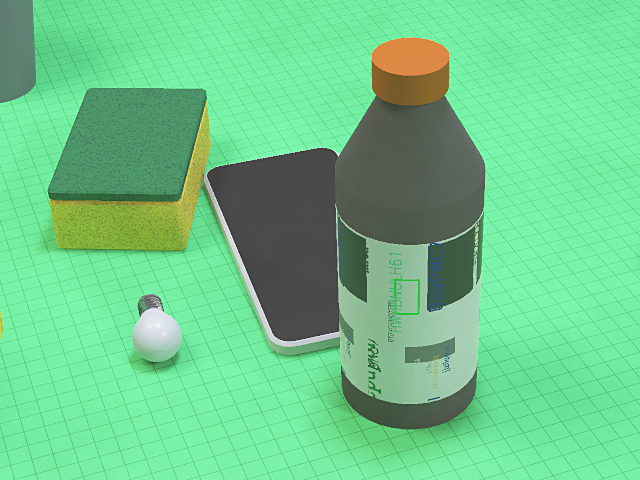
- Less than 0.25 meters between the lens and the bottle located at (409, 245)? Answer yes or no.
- no
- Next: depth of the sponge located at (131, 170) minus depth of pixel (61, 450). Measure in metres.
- 0.109 meters
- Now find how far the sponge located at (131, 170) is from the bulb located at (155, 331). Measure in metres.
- 0.112 meters
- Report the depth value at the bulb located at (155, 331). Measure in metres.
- 0.650 meters
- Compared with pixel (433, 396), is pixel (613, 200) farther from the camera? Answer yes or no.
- yes
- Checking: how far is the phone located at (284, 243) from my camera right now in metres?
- 0.723 meters
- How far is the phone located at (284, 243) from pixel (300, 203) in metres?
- 0.036 meters
